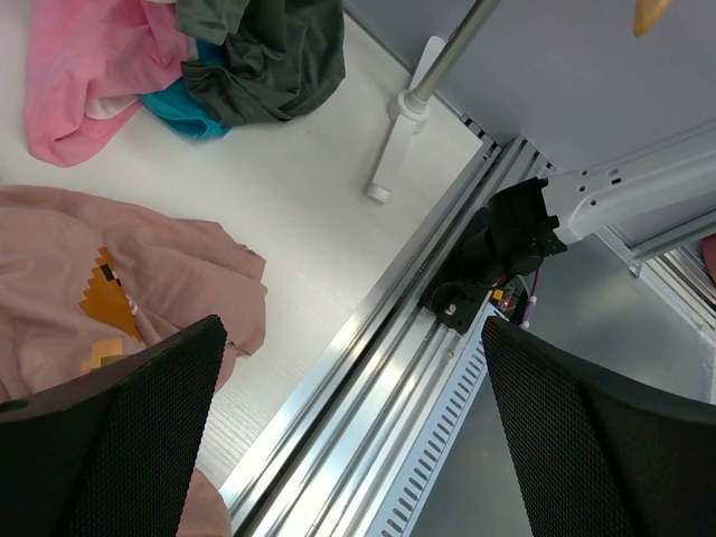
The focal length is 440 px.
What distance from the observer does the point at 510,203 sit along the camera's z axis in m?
0.47

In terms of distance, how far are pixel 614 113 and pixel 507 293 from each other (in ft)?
1.09

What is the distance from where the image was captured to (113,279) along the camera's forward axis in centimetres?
34.7

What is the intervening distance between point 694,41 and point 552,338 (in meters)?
0.42

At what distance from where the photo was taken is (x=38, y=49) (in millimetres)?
414

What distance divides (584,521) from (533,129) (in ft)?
2.47

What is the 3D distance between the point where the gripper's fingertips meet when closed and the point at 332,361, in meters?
0.31

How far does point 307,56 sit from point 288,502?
1.803 ft

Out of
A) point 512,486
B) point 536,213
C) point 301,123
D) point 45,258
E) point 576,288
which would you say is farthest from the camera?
point 576,288

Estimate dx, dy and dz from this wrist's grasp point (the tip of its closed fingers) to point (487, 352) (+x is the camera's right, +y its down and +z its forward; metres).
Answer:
(0.046, 0.008, 0.001)

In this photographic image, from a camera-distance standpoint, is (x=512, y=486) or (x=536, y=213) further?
(x=512, y=486)

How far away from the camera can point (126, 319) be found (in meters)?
0.34

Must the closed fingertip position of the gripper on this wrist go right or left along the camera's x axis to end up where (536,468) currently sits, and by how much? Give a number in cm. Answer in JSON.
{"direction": "right", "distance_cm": 4.6}

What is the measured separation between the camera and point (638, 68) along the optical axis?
1.961 feet

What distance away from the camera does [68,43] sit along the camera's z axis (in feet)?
1.32

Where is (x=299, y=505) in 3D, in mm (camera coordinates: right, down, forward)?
(-54, 206, 384)

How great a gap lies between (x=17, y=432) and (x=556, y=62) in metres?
0.76

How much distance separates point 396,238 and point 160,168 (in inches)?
11.00

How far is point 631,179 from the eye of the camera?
1.315 feet

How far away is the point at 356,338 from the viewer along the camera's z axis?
47.4 cm

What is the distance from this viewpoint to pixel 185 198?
44.9 centimetres

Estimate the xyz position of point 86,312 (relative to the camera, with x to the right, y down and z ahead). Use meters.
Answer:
(-0.203, 0.030, 0.322)

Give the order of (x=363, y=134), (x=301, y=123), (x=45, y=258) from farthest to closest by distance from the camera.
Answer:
(x=363, y=134)
(x=301, y=123)
(x=45, y=258)

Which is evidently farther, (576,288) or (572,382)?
(576,288)

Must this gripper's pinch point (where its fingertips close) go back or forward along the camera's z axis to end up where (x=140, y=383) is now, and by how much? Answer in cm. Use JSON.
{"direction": "back", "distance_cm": 5.6}

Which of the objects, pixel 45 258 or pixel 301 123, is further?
pixel 301 123

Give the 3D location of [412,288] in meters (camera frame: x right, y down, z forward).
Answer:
(0.064, 0.019, 0.533)
